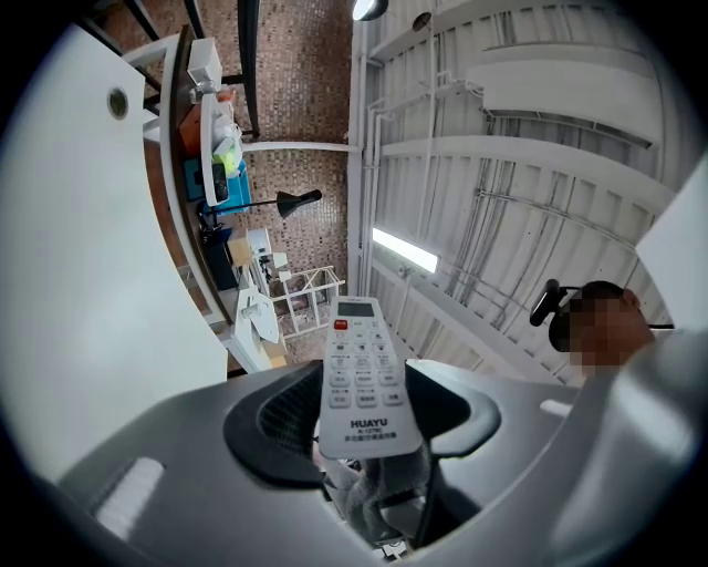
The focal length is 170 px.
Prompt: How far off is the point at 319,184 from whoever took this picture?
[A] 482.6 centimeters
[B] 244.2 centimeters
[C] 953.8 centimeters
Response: [B] 244.2 centimeters

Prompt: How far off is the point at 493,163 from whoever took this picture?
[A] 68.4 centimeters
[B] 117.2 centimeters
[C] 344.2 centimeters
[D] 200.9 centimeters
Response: [B] 117.2 centimeters

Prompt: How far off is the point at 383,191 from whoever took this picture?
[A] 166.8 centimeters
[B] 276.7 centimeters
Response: [B] 276.7 centimeters

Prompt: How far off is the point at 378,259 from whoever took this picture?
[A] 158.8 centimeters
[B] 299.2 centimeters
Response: [B] 299.2 centimeters

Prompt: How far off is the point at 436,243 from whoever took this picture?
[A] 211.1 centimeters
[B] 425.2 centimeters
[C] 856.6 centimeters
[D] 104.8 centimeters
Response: [A] 211.1 centimeters

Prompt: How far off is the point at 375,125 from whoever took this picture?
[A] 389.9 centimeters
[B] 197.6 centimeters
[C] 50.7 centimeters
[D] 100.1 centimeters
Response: [B] 197.6 centimeters

